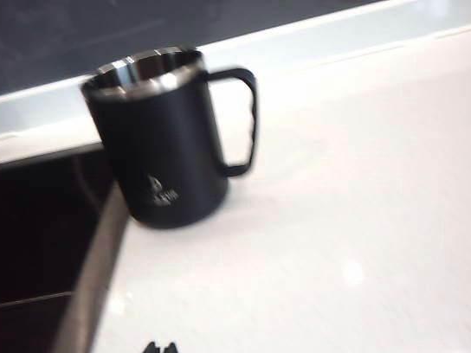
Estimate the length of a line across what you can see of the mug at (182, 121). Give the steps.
Real span ~ 12.3 cm
Endpoints: (154, 49), (216, 209)
Span in the image = sqrt((216 - 154)**2 + (209 - 49)**2) = 172 px
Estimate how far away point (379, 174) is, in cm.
28.9
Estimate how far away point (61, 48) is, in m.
0.540
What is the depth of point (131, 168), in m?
0.263
